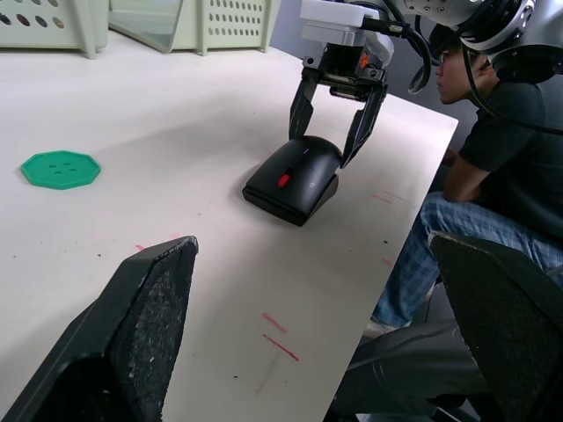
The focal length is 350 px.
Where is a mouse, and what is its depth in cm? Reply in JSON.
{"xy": [296, 180], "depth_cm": 27.1}
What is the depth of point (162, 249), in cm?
8.4
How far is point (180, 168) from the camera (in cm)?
28.2
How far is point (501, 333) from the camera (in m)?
0.071
